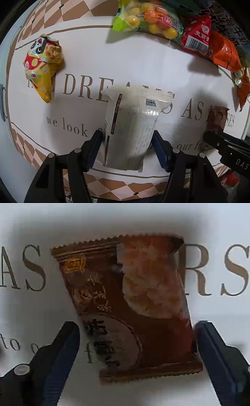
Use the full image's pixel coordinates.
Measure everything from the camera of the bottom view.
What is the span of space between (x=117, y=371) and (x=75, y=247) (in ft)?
0.261

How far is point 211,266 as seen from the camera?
0.108 metres

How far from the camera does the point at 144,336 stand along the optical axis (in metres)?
0.118

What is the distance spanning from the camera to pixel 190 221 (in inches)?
3.93

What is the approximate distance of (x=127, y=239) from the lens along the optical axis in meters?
0.104

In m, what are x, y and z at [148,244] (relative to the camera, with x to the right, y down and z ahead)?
(0.011, -0.028, 0.102)

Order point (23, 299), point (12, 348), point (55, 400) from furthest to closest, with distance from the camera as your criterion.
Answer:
point (12, 348) → point (23, 299) → point (55, 400)

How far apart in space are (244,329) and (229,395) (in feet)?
0.206

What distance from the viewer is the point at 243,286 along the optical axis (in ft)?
0.360

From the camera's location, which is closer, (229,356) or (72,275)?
(229,356)

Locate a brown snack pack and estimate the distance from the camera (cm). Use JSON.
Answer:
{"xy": [135, 305], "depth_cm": 11.4}

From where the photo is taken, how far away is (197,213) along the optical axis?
97mm

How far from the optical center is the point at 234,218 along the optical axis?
0.310 feet

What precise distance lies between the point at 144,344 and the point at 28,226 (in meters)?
0.094

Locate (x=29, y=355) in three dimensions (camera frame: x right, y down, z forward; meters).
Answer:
(-0.075, 0.042, 0.162)

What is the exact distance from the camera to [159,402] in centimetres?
16.2

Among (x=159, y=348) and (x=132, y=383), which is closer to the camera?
(x=159, y=348)

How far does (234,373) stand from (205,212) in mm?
75
